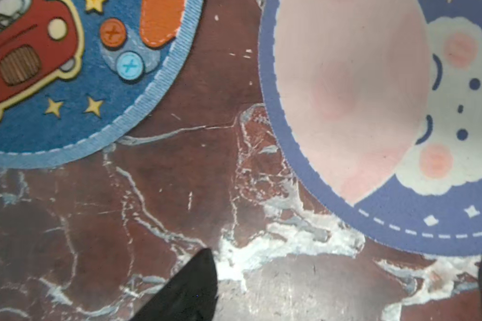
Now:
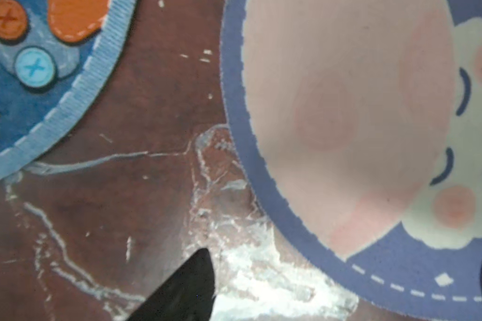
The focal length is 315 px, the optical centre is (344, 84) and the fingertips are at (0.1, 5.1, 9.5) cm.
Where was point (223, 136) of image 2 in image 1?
[260, 112]
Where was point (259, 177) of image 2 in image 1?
[288, 141]
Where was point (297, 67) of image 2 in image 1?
[313, 58]
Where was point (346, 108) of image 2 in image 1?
[350, 88]
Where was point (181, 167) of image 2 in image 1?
[230, 137]
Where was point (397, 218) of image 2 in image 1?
[392, 171]
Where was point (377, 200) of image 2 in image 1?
[376, 158]
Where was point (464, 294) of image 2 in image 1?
[448, 233]
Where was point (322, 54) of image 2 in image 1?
[331, 48]
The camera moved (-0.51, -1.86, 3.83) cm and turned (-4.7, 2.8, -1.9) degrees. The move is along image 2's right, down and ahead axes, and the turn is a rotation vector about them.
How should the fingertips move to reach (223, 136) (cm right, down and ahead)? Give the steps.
Match in image 1: (260, 112)
Lens distortion: small
With the camera's turn undone = (260, 112) rotated by (4.7, -2.8, 1.9) degrees = (243, 83)
Parallax in y = 83 − 136 = -53 px
Pixels from centre = 83 − 84 = -1 px
Depth = (focal length × move down − pixels from centre × move ahead) ÷ parallax = (315 × (-1.86) − (-1) × 3.83) ÷ (-53) = (-585.9 − (-3.83)) ÷ (-53) = -582.07 ÷ (-53) = 11.0 cm
Right of the camera = (x − centre x) × depth ÷ focal length = (223 − 344) × 11.0 ÷ 315 = -4.2 cm
Down from the camera = (y − centre y) × depth ÷ focal length = (136 − 84) × 11.0 ÷ 315 = 1.8 cm
Offset = (right, down, depth) − fingertips = (-4.2, 1.8, 11.0) − (0.1, 5.1, 9.5) = (-4.3, -3.3, 1.5) cm
Between the fingers? no
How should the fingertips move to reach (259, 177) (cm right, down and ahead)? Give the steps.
Match in image 1: (288, 141)
Lens distortion: small
With the camera's turn undone = (288, 141) rotated by (4.7, -2.8, 1.9) degrees = (271, 113)
Parallax in y = 113 − 177 = -64 px
Pixels from centre = 113 − 84 = 29 px
Depth = (focal length × move down − pixels from centre × move ahead) ÷ parallax = (315 × (-1.86) − 29 × 3.83) ÷ (-64) = (-585.9 − 111.07) ÷ (-64) = -696.97 ÷ (-64) = 10.9 cm
Right of the camera ≈ -2.9 cm
Down from the camera ≈ 3.0 cm
Offset = (right, down, depth) − fingertips = (-2.9, 3.0, 10.9) − (0.1, 5.1, 9.5) = (-3.0, -2.1, 1.4) cm
Between the fingers? no
